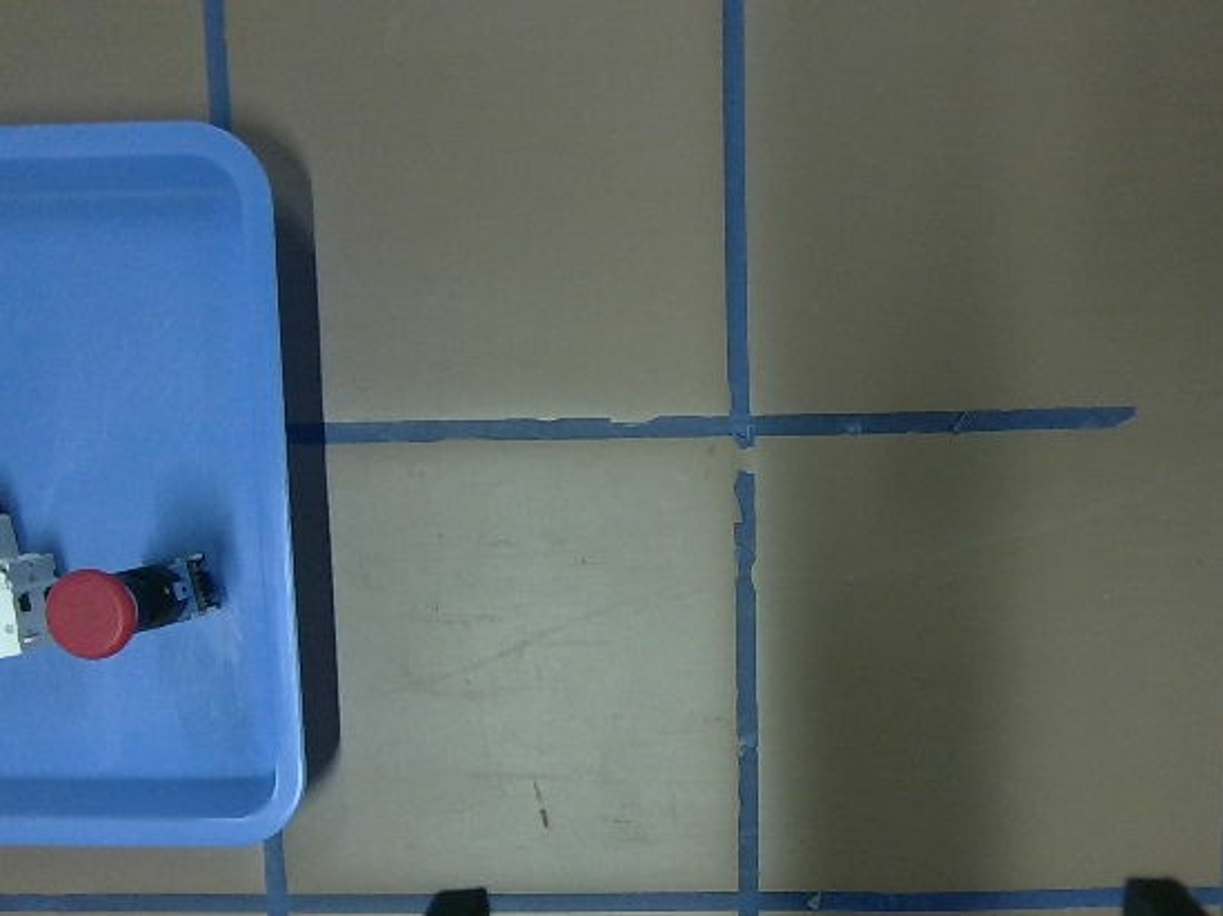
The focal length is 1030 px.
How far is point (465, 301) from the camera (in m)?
0.49
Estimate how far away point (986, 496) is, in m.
0.49
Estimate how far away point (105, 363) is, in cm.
49.5
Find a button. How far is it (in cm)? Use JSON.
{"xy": [123, 605], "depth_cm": 43.4}
